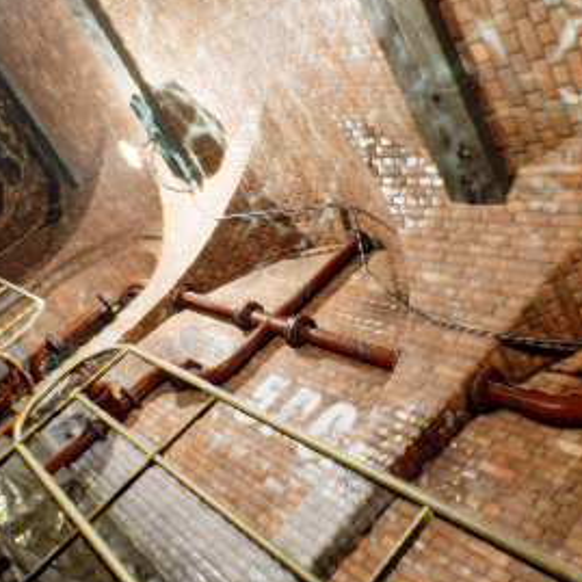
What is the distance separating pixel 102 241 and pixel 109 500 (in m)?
11.0

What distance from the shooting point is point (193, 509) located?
6.12 meters

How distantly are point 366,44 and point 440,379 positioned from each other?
280 centimetres

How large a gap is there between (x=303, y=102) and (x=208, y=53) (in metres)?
1.43

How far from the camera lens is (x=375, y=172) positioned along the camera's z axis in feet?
21.9

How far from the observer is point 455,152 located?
18.0 feet

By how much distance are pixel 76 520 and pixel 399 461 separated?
2.90m

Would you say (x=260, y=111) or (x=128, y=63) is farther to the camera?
(x=128, y=63)

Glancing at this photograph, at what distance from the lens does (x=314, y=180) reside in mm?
8158

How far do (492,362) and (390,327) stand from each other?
1552 millimetres

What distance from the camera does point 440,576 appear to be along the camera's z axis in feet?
14.9

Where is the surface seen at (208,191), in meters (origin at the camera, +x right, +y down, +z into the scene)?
(-1.13, -1.40, 9.34)

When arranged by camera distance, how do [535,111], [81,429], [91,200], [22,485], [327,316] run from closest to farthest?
[535,111], [22,485], [327,316], [81,429], [91,200]

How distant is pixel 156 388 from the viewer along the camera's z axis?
806cm

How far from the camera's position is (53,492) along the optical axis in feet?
10.1

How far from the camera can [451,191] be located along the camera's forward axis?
5.83 metres

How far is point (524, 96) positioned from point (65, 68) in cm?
868

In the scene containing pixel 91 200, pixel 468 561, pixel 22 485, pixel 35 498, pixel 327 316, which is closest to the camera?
pixel 468 561

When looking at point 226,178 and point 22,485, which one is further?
point 226,178

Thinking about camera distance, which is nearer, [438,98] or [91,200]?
[438,98]

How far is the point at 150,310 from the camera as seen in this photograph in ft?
30.5

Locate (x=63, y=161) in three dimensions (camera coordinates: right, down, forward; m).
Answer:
(-4.45, -2.58, 13.19)

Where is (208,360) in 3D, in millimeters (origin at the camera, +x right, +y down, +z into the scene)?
(-952, 752, 8006)
